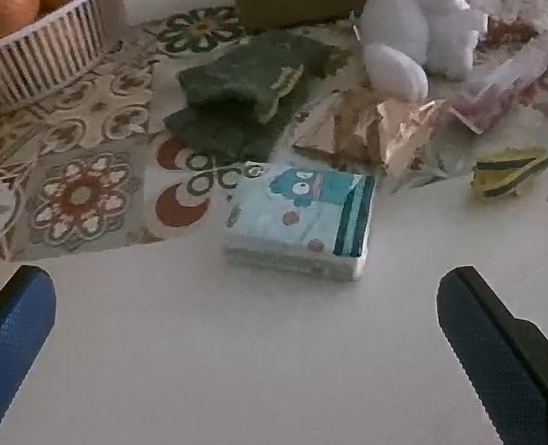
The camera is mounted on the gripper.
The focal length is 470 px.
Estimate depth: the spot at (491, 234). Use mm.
234
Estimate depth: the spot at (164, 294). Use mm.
238
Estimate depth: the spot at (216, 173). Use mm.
289
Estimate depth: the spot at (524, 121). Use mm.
281
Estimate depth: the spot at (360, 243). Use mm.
213
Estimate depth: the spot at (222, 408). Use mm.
198
